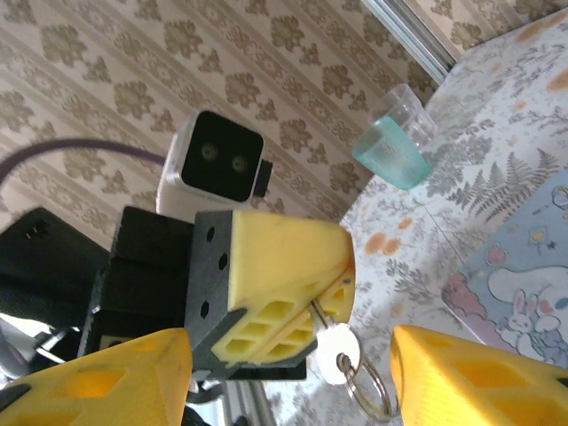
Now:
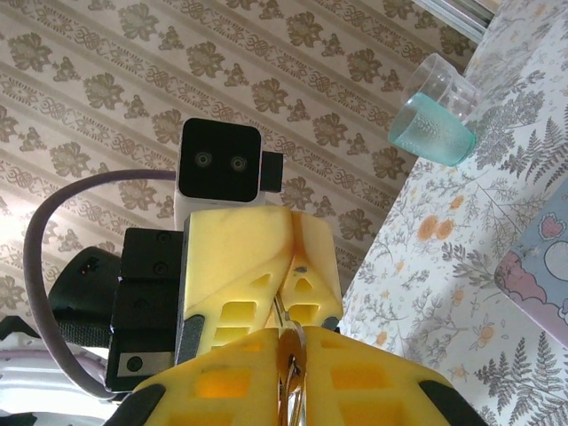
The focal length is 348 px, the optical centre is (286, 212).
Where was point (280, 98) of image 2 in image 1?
[252, 95]
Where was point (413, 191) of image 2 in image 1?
[364, 207]
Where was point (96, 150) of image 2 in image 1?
[43, 106]
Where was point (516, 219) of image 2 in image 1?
[457, 246]
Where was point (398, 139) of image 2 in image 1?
[362, 156]
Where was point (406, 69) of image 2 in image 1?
[374, 93]
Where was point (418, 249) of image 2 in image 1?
[364, 262]
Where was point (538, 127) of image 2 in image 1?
[484, 168]
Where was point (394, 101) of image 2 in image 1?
[359, 120]
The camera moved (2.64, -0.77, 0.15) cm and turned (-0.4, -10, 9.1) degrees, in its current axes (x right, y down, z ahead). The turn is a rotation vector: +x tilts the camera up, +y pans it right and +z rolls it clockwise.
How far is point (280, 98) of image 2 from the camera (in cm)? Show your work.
In image 1: (252, 95)
Lens distortion: small
Corrected for the turn = (252, 95) rotated by (0.4, 10, -9.1) degrees = (294, 95)
Shift in x = 294 − 280 = 14 px
Pixels from centre = 294 − 286 = 8 px
Depth = (focal length × move right − pixels from centre × move ahead) / shift = (348 × 2.64 − 8 × 0.15) / 14 = (918.72 − 1.2) / 14 = 917.52 / 14 = 65.5 cm
